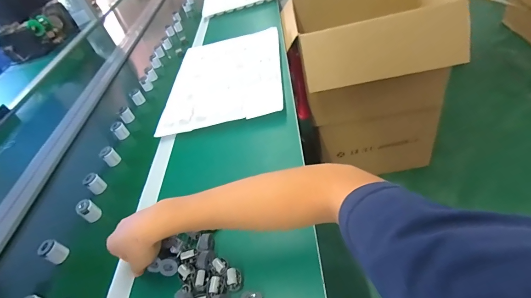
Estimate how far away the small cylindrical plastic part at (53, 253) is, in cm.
54.1
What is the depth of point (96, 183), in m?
0.634
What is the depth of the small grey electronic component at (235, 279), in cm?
42.1
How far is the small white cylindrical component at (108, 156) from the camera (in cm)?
70.6
